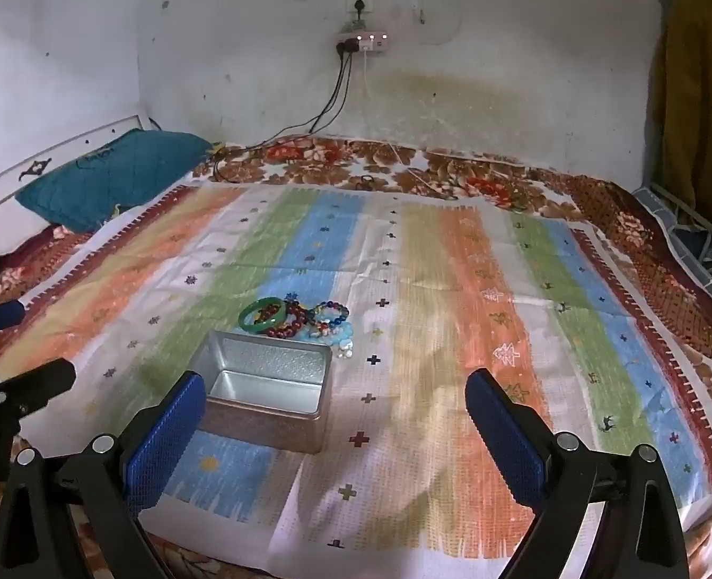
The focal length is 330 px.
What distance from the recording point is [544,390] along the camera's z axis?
0.364 meters

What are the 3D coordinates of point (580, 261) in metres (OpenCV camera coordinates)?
(0.552, -0.066, 0.662)

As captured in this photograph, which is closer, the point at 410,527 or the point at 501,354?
the point at 410,527

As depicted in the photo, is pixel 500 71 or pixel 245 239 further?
pixel 500 71

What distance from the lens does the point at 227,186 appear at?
90.0 centimetres

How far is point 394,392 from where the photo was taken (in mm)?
360

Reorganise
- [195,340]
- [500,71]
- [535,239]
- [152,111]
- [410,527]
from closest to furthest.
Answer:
[410,527] < [195,340] < [535,239] < [500,71] < [152,111]

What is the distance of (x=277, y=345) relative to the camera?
1.122ft

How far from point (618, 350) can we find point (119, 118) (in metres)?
1.713

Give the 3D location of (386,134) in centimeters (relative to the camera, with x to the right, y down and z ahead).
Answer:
(11.2, -53.9, 104.6)

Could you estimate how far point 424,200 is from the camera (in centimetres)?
85.3

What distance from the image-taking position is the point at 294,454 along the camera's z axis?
293 mm

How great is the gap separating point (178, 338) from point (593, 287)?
78.4cm

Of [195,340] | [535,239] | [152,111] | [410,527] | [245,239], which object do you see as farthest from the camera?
[152,111]

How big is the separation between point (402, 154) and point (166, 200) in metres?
0.764

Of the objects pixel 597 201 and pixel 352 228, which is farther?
pixel 597 201

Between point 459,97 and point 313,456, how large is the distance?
1097 millimetres

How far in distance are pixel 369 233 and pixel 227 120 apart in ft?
2.813

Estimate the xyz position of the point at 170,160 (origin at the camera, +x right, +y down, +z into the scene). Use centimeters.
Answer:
(-61.7, -43.5, 90.3)

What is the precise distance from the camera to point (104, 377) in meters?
0.324

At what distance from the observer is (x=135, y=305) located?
0.452 meters

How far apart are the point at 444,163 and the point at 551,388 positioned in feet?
2.669

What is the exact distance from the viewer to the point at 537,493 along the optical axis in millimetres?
60
